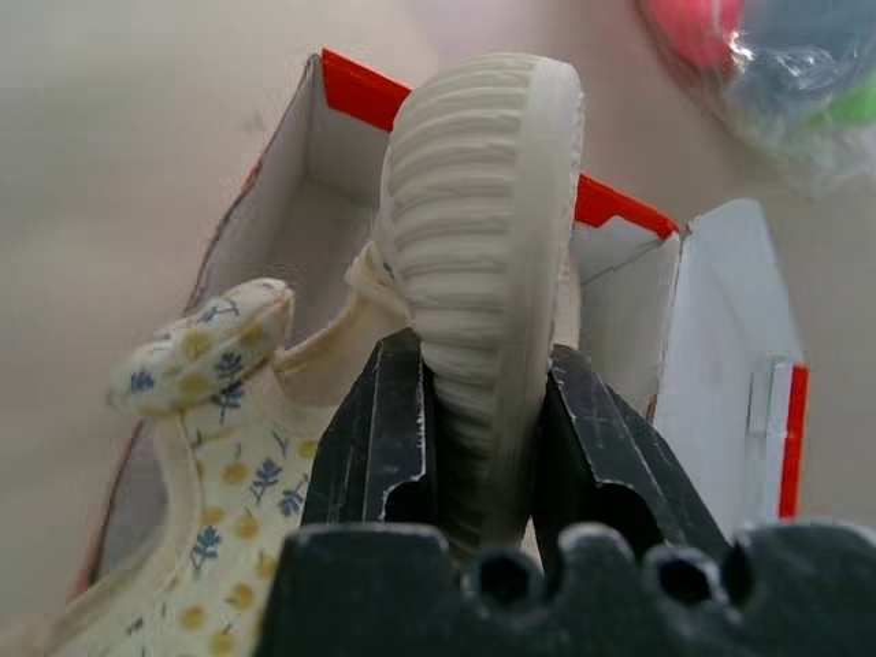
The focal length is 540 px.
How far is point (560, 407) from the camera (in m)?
0.067
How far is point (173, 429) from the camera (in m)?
0.121
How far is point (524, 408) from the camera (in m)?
0.069
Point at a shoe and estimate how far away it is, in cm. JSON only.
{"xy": [479, 185], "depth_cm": 6.8}
